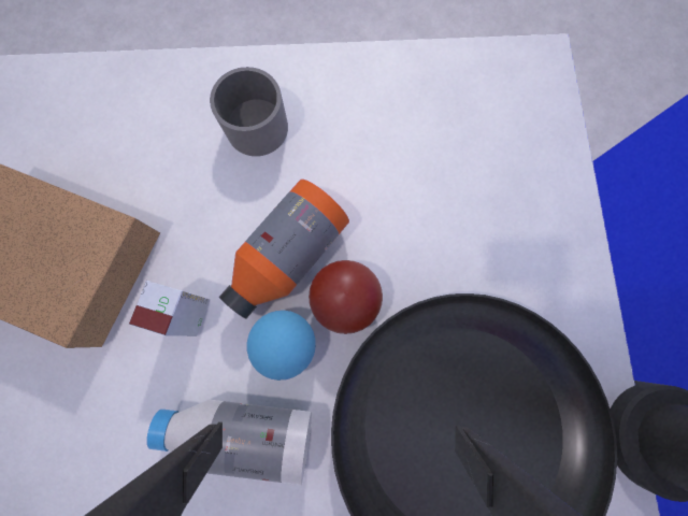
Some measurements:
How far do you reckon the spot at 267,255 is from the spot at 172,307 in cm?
about 8.0 centimetres
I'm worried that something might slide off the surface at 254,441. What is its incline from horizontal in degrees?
about 14 deg
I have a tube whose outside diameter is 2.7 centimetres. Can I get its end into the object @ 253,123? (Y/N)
Y
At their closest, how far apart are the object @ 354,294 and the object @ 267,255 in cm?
about 0.8 centimetres
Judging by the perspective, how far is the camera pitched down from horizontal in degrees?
about 78 deg
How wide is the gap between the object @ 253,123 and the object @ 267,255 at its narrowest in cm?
about 5.4 centimetres
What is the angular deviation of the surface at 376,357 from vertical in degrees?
about 63 deg
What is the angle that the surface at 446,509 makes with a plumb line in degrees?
about 90 deg
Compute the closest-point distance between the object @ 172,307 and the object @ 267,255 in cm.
about 1.7 centimetres
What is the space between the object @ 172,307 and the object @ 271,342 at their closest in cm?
about 5.1 centimetres
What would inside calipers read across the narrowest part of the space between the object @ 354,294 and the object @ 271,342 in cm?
about 0.7 centimetres
